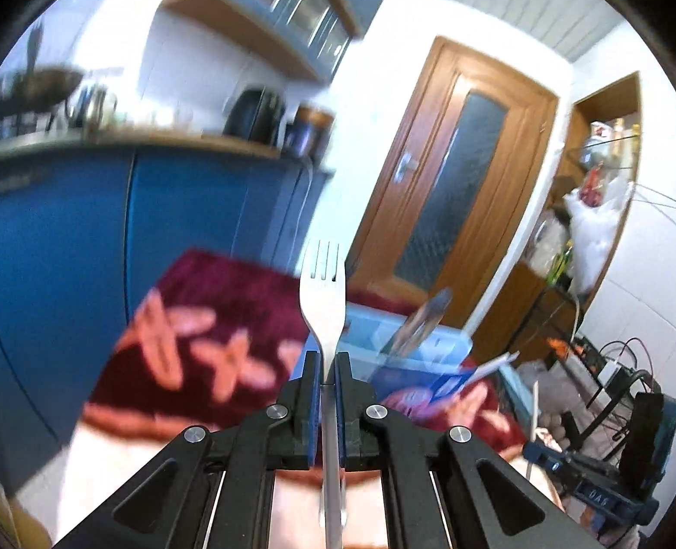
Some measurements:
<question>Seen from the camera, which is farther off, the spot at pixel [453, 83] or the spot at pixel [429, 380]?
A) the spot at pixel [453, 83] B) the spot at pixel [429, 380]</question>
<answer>A</answer>
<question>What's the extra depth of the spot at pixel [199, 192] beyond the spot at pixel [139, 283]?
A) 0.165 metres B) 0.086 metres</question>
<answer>B</answer>
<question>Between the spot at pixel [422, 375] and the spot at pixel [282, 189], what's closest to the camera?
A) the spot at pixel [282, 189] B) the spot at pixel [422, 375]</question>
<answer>B</answer>
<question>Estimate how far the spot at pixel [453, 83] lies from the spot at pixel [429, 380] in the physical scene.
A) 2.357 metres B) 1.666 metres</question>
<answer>B</answer>
